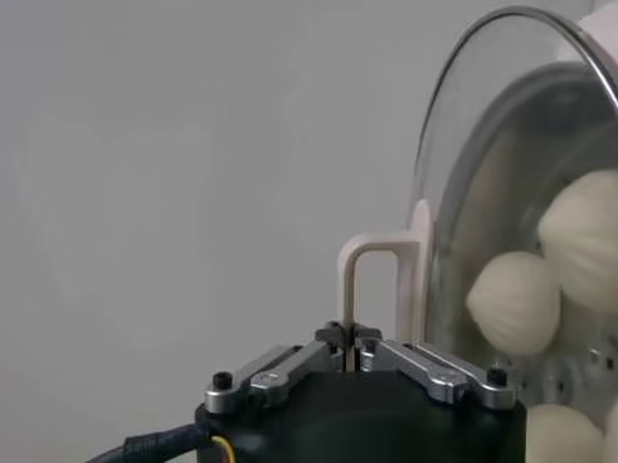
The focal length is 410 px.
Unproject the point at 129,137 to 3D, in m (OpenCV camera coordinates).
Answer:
(-0.235, -0.122, 0.550)

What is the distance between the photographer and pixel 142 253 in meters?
0.57

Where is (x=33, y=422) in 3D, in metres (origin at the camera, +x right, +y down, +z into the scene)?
(-0.405, 0.280, 0.615)

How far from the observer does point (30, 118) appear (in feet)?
1.81

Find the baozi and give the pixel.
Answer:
(604, 238)

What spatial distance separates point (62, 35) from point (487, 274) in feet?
1.89

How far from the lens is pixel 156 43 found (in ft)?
1.75

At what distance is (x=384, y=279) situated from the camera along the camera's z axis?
1.838 ft

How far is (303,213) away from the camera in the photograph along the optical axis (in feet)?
1.81

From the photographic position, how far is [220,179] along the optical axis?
1.799 ft

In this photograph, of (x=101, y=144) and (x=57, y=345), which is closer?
(x=101, y=144)

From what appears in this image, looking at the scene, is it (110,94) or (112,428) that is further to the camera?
(112,428)

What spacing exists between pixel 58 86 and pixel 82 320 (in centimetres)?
31.5

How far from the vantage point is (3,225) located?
0.57m

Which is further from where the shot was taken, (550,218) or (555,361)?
(555,361)

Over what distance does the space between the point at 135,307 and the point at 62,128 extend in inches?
10.06

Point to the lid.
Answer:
[510, 151]

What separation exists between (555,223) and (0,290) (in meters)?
0.67

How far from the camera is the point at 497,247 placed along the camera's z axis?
31.9cm
